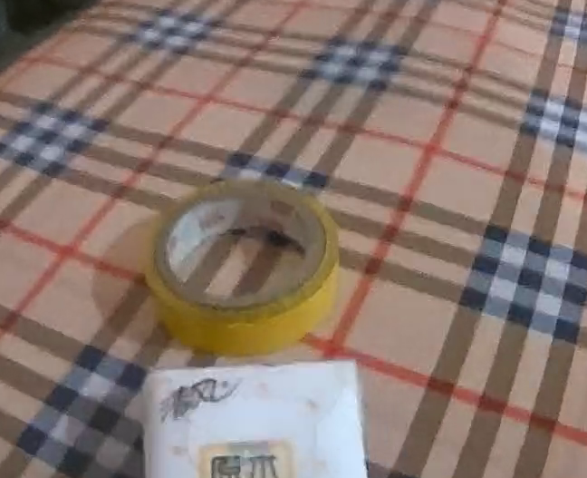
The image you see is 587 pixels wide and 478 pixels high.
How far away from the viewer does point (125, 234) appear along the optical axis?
23.5cm

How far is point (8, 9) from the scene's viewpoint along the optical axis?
133.2cm

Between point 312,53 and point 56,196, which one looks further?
point 312,53

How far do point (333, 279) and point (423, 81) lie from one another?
5.20 inches

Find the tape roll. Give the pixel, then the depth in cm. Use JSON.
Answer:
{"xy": [244, 269], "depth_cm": 21.5}

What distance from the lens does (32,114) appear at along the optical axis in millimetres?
288

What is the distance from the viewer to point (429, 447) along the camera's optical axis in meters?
0.174

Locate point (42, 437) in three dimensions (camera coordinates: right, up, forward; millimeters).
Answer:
(-72, -56, 179)

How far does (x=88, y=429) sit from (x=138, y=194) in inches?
3.89

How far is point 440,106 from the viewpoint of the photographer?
28.1cm

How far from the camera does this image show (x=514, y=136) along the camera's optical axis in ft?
0.877

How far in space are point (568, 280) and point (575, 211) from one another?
3.6cm

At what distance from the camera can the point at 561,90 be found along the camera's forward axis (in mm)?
294

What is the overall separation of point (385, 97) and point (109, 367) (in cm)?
16.5

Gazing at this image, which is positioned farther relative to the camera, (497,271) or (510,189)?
(510,189)

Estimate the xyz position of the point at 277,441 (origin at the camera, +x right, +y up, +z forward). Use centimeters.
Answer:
(-0.3, -4.1, 13.4)

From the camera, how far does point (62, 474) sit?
170 millimetres

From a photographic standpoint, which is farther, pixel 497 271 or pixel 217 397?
pixel 497 271
